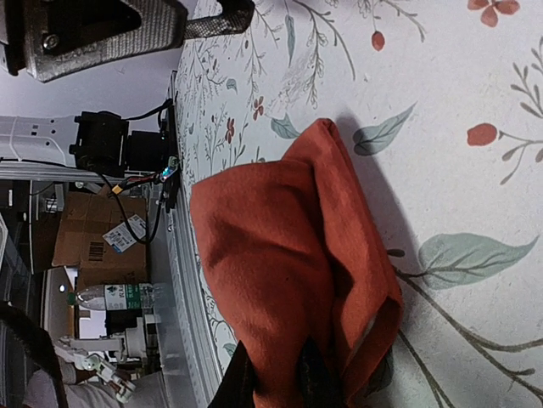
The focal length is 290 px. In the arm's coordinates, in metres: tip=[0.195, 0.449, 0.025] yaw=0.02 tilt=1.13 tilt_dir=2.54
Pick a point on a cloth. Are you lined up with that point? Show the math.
Cloth: pixel (299, 269)
Going straight down, the gripper lands at: (321, 338)
Gap right in the image: about 0.017 m, ignoring height (the point only appears left of the landing spot because of the viewpoint)
Gap up in the image: about 0.032 m
Image right, in the arm's axes = (cos(yaw), sin(yaw)) = (cos(0.02), sin(0.02)) = (1.000, 0.020)
Image up, in the arm's axes = (-sin(yaw), cos(yaw)) = (-0.020, 1.000)
Move = gap right * image right + gap up * image up = 0.017 * (1.000, 0.020) + 0.032 * (-0.020, 1.000) = (0.016, 0.032) m
Target = tip + move = (0.195, 0.449) + (0.016, 0.032) = (0.211, 0.481) m
Length of the move = sqrt(0.016^2 + 0.032^2) = 0.036 m
Lined up (within 0.02 m)? 0.036 >= 0.02, so no
